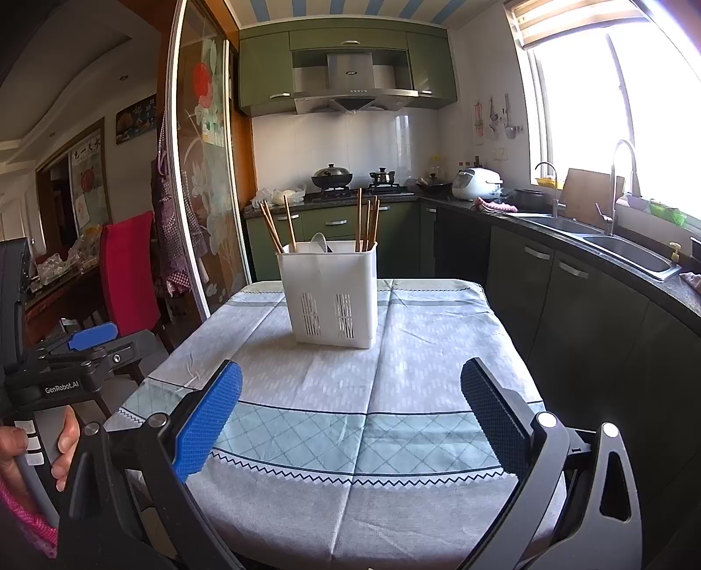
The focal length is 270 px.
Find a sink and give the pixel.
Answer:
[631, 254]

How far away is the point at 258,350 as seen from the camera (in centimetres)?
43.1

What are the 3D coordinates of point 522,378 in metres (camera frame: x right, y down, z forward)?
(0.246, 0.125, 0.308)

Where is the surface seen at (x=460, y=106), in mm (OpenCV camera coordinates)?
(941, -1531, 1731)

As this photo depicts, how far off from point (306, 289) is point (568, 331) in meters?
0.834

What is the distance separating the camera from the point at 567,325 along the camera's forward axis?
0.661m

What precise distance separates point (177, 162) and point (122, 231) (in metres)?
0.355

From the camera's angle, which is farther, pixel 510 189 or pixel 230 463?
pixel 510 189

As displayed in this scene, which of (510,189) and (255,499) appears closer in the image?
(255,499)

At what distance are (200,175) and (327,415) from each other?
127.0cm

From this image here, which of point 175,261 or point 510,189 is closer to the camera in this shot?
point 175,261

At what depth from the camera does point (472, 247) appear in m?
1.259

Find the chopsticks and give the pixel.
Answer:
[368,226]

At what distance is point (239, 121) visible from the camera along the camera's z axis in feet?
5.520

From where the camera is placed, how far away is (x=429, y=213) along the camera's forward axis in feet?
5.699

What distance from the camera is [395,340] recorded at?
1.400 ft

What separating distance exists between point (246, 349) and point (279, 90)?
6.475ft

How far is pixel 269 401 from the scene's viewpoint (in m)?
0.324

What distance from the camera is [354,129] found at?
6.835ft
